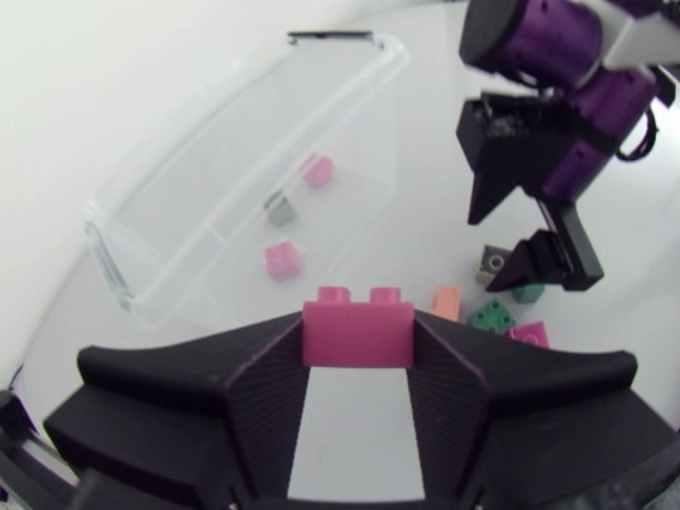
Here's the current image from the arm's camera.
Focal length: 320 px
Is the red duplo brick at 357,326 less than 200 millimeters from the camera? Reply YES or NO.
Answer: YES
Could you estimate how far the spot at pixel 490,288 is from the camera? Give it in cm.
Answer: 23 centimeters
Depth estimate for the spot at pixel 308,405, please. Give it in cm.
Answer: 27 centimeters
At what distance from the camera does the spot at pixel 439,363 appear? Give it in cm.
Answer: 7 centimeters
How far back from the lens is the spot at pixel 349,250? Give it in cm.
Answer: 34 centimeters
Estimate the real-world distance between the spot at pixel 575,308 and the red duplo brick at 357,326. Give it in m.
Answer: 0.26 meters
